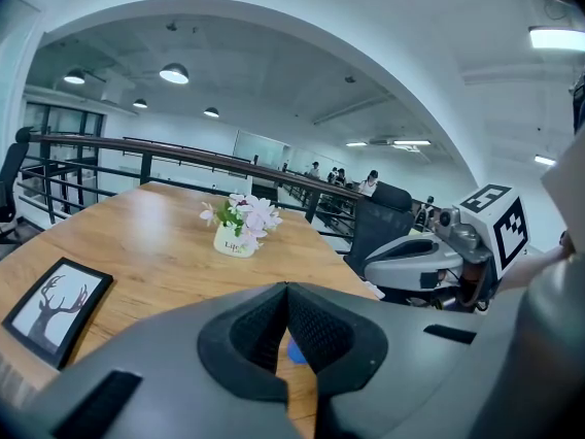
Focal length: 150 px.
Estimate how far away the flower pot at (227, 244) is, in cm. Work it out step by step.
True span: about 12.3 cm
Edge pixels: (215, 235), (253, 254)
Span in the image = sqrt((253 - 215)^2 + (254 - 235)^2) = 42 px
Depth = focal length * true span / span in the image = 150 * 12.3 / 42 = 43.9 cm
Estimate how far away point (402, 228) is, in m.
1.01
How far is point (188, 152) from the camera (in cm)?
91.0
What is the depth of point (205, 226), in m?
0.54
